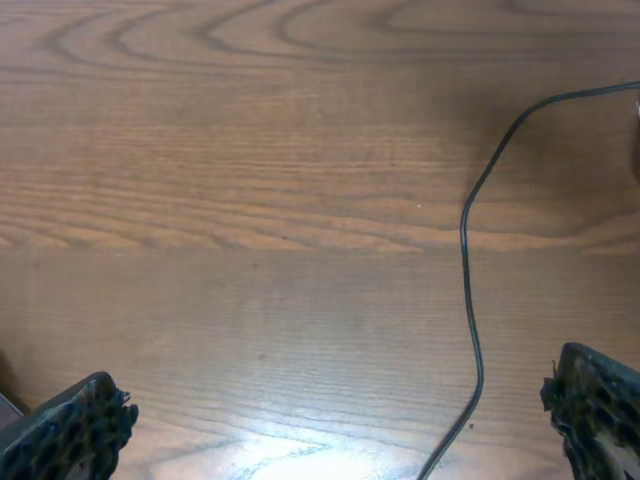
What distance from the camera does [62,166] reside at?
1.605ft

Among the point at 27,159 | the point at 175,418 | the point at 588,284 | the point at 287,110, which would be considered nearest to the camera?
the point at 588,284

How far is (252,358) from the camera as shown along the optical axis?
0.415 meters

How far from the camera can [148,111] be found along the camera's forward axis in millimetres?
483

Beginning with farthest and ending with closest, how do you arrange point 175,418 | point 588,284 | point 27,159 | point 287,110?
point 27,159 > point 287,110 > point 175,418 > point 588,284

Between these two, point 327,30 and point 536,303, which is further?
point 327,30

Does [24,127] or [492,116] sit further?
[24,127]

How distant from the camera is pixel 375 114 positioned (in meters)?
0.438

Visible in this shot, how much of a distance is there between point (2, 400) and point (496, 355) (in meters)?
0.491

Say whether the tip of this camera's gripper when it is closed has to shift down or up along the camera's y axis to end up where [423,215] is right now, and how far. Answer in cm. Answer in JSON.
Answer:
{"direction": "up", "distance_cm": 5.8}

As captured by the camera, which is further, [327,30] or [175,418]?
[327,30]

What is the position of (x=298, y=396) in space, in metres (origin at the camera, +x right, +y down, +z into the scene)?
(-0.020, 0.145, 0.401)

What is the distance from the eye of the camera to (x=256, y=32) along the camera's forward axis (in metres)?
0.479

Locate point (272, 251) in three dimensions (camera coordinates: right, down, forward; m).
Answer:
(-0.047, 0.011, 0.431)

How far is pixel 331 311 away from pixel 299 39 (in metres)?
0.293

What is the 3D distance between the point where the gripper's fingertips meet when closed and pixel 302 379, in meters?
0.323

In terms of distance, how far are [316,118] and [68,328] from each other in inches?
13.39

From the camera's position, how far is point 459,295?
0.394 metres

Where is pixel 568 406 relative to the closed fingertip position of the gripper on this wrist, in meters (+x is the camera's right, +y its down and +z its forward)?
(0.051, 0.000, -0.006)

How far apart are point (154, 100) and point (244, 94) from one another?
0.107m

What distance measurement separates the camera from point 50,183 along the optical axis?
0.488 metres

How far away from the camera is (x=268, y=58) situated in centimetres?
47.0

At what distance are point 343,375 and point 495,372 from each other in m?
0.134

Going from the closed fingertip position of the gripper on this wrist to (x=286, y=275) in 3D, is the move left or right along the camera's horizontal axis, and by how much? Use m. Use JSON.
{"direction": "left", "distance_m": 0.033}

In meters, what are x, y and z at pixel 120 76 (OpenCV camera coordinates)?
(-0.231, -0.189, 0.498)

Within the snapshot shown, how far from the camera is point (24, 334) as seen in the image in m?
0.460

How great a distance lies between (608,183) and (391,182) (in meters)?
0.196
